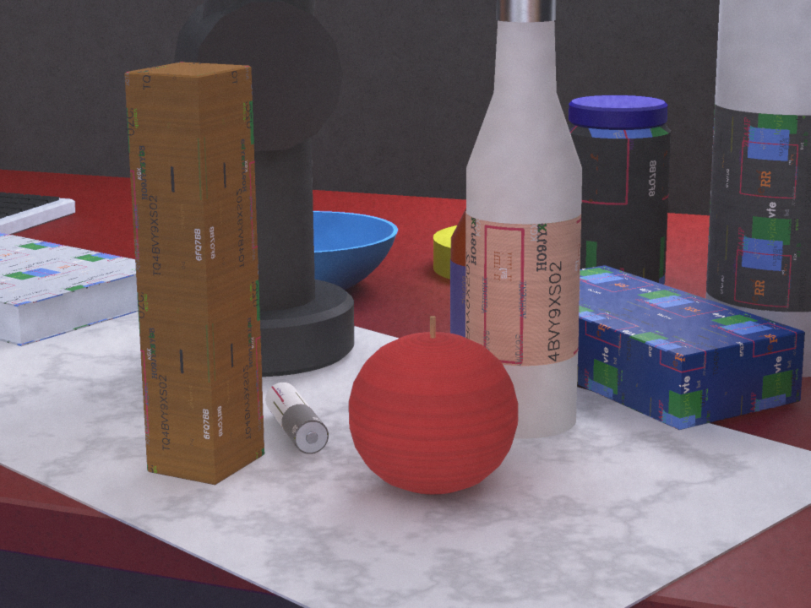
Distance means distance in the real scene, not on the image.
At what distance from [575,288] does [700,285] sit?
1.099ft

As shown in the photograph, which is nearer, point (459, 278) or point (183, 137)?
point (183, 137)

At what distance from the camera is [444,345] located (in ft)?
2.303

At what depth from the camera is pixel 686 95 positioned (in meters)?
1.307

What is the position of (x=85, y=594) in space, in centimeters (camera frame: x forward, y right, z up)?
(167.6, -35.4, -32.3)

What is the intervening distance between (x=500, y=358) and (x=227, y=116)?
7.56 inches

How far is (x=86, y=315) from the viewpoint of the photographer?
1.001 metres

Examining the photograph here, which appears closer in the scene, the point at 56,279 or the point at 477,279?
the point at 477,279

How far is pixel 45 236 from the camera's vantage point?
126.9 centimetres

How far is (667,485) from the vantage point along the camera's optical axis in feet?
2.393

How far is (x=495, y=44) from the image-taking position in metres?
1.354

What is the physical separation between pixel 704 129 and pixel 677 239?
12.6 cm

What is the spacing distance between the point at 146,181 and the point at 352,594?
22.0 cm

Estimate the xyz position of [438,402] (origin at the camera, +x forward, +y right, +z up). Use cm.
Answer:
(68.2, 1.5, -4.4)

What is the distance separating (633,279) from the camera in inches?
37.14

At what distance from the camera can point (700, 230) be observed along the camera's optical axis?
1.268 metres

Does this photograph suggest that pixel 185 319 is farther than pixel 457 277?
No
